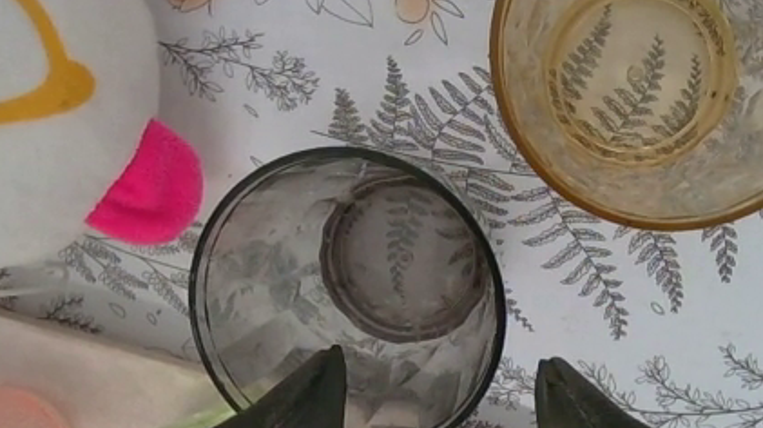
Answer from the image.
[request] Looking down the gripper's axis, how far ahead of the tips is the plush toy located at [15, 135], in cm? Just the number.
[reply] 5.9
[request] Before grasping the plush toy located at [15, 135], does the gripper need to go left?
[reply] Yes.
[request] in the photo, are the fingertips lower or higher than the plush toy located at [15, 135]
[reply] Lower.
